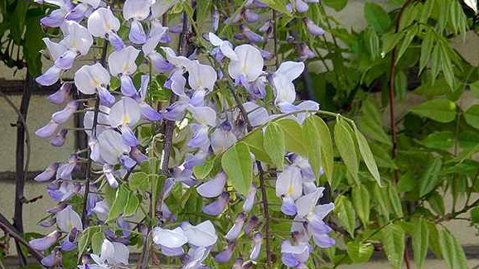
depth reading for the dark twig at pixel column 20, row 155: 107.0cm.
